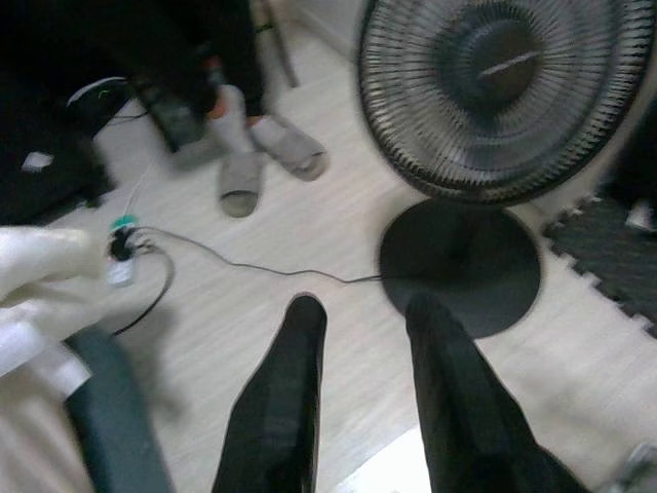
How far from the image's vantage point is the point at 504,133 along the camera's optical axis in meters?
0.511

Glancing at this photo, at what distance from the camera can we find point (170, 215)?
103.3cm

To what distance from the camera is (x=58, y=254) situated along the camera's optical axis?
1.623ft

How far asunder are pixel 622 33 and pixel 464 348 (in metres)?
0.555

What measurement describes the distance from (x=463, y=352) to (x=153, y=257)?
995mm

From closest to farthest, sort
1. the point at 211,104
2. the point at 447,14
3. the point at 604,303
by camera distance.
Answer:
the point at 447,14, the point at 604,303, the point at 211,104

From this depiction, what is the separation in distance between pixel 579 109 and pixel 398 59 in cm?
24.3

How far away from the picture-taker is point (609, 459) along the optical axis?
646 millimetres

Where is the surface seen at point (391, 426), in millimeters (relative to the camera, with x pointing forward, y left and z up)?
(715, -103, -311)

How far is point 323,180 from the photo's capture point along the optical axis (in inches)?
40.45

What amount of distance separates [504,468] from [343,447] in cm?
69.7

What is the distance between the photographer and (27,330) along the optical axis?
39.4cm

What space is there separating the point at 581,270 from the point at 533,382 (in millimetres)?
251

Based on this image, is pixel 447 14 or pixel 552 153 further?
pixel 552 153

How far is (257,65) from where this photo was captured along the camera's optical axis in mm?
970

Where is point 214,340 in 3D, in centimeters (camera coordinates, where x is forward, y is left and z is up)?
(84.5, 23.7, -19.3)

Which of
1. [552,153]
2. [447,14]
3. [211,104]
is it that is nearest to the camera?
[447,14]

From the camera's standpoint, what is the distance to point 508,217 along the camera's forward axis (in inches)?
34.61

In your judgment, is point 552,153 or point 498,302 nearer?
point 552,153

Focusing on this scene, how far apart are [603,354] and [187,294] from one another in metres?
0.814

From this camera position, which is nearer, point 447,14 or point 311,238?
point 447,14

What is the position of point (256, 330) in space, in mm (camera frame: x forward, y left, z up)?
(845, 152, -171)

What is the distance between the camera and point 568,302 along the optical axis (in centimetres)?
78.4
